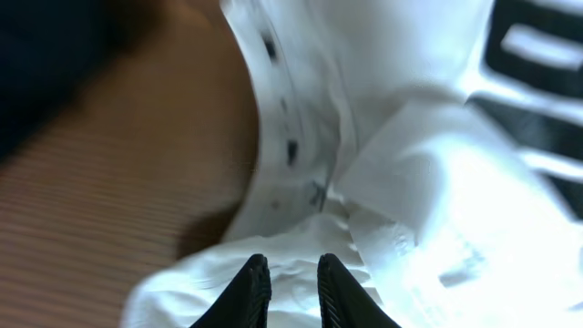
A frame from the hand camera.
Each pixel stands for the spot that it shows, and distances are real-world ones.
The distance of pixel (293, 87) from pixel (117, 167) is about 10.2 cm.
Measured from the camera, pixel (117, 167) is 15.6 cm away.
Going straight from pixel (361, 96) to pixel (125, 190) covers 13.3 cm.
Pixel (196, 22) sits 15.4 cm from the camera.
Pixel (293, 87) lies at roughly 15.2 cm from the camera.
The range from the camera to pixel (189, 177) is 15.6 cm.
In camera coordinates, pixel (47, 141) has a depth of 15.7 cm.
